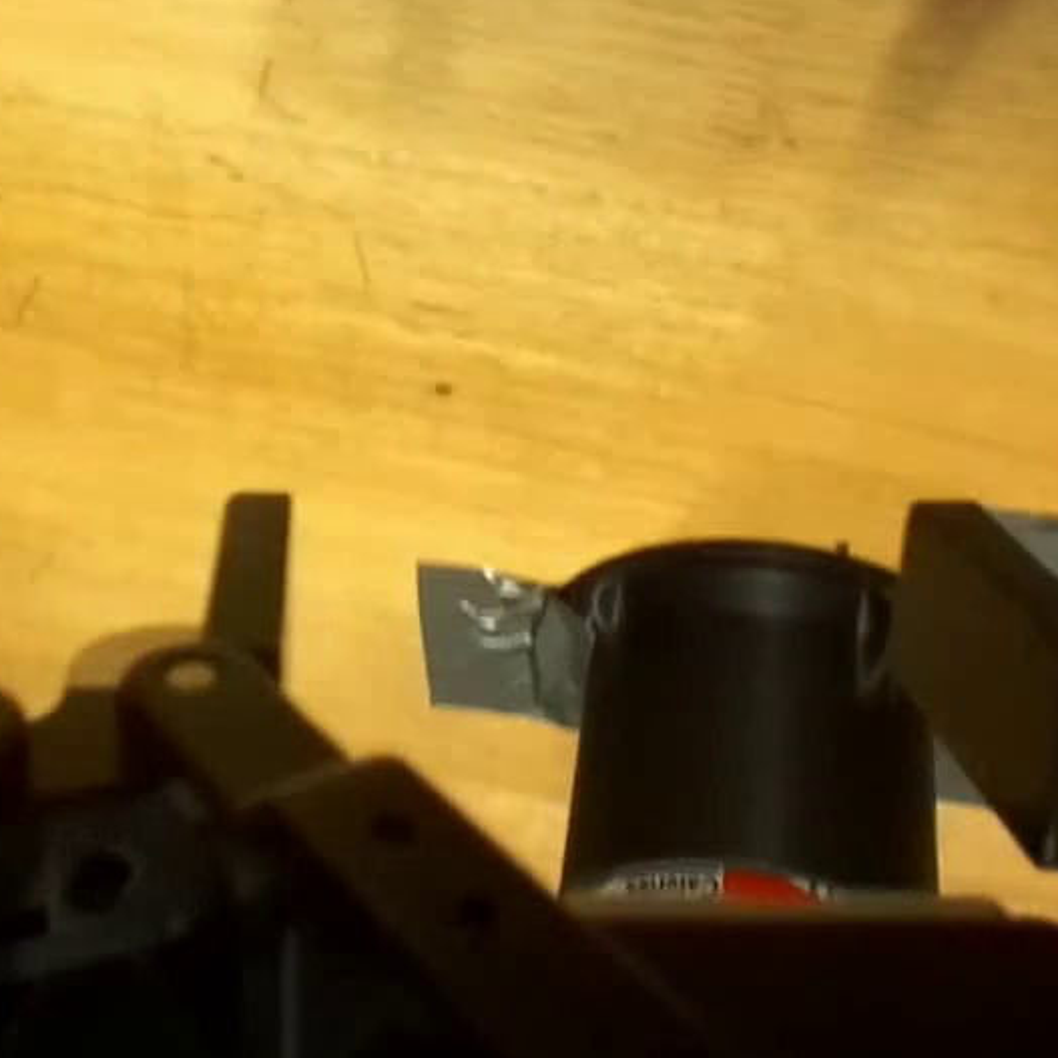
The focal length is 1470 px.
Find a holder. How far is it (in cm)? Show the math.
Position in the image: (747, 741)
Endpoints: (745, 540), (749, 877)
Size in pixels = √((749 - 745)² + (877 - 540)²) = 337 px
Real size ≈ 7.2 cm
Distance = focal length · real size / size in pixels = 1470 · 7.2 / 337 = 31.4 cm
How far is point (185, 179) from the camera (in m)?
0.28
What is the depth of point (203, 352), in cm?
32.0
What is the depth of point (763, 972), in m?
0.09
